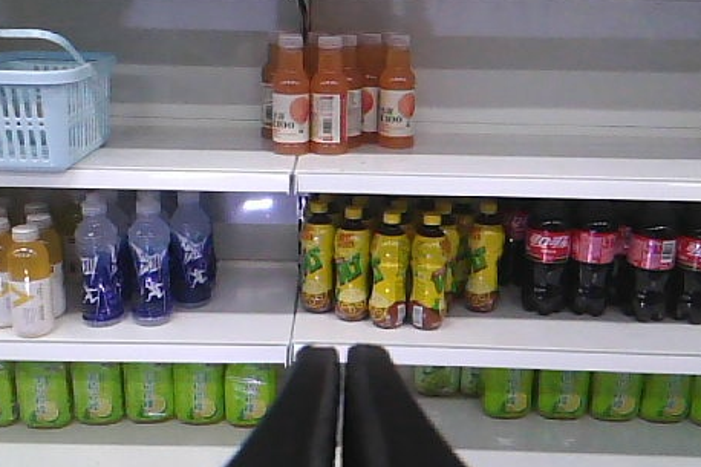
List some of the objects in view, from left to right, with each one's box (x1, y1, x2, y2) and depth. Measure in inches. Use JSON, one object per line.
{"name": "green soda can", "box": [15, 361, 72, 429], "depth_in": 56.7}
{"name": "green soda can", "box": [70, 363, 124, 426], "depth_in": 57.0}
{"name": "green soda can", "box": [173, 363, 225, 424], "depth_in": 47.4}
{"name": "green soda can", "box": [223, 364, 277, 427], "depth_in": 46.9}
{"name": "orange juice bottle", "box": [272, 34, 311, 155], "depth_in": 41.5}
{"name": "orange juice bottle", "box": [311, 35, 349, 155], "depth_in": 41.5}
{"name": "orange juice bottle", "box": [378, 34, 416, 149], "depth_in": 43.2}
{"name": "green soda can", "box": [413, 366, 461, 397], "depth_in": 51.4}
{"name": "green soda can", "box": [482, 369, 534, 420], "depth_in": 48.7}
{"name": "dark cola bottle", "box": [522, 201, 571, 315], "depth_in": 44.5}
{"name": "green soda can", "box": [537, 371, 591, 420], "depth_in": 48.8}
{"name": "dark cola bottle", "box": [569, 201, 618, 317], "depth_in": 44.2}
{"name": "green soda can", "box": [591, 372, 643, 421], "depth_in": 48.7}
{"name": "green soda can", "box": [640, 374, 692, 423], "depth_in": 48.7}

